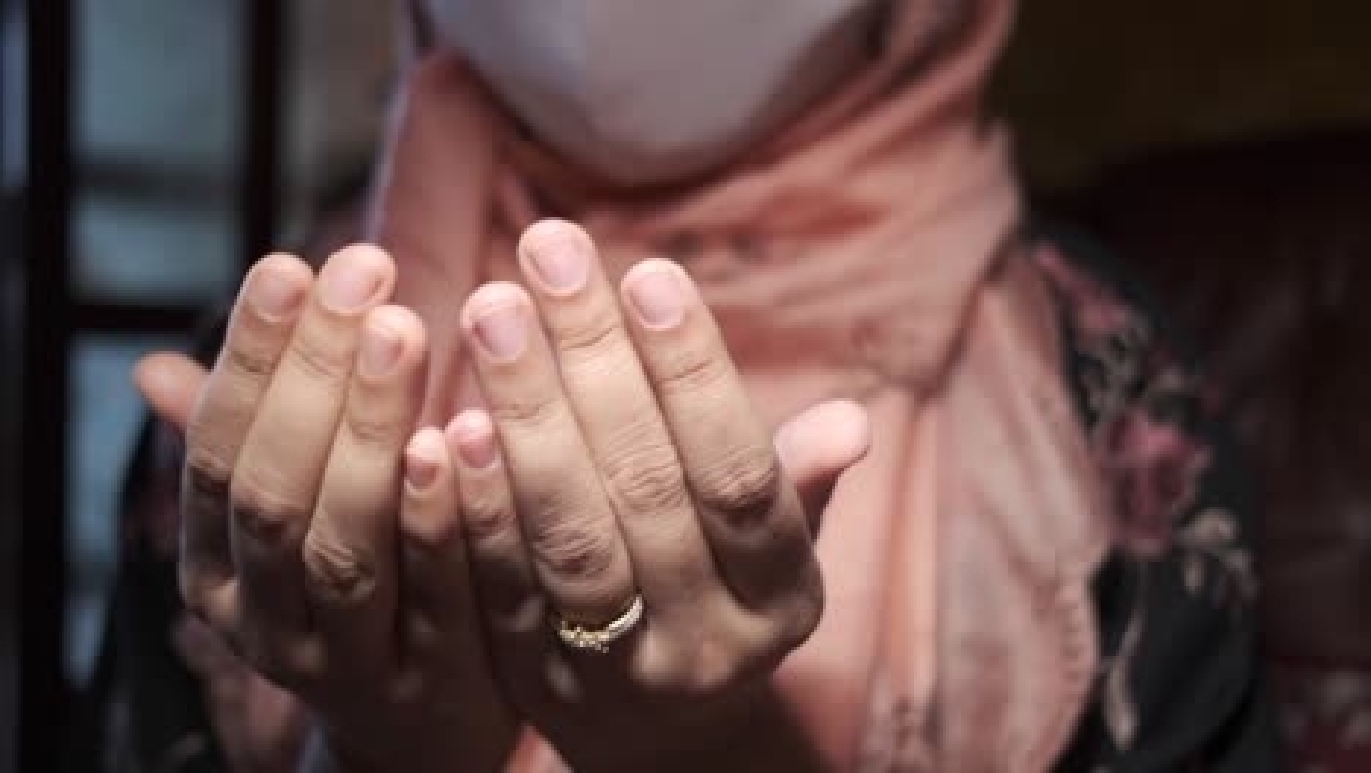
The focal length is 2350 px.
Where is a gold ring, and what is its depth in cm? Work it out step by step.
Location: (596, 633)
Edges: (558, 636), (640, 619)
Apparent size = √((640 - 558)² + (636 - 619)²) = 84 px
Physical size ≈ 1.9 cm
Distance = focal length × physical size / apparent size = 2350 × 1.9 / 84 = 53.2 cm
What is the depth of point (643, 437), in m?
0.514
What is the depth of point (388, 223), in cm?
67.9
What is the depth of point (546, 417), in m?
0.510
